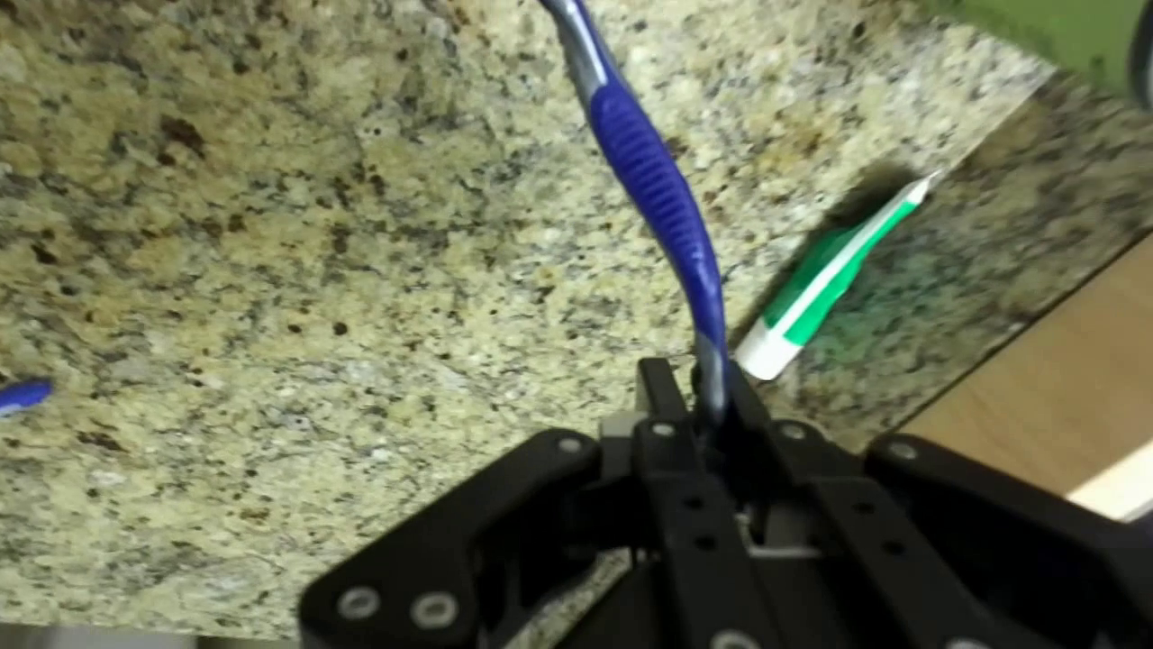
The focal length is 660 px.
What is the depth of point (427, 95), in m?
0.214
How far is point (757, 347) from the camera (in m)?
0.314
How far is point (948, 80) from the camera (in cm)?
26.0
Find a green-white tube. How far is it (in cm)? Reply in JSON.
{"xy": [815, 288], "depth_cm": 29.2}
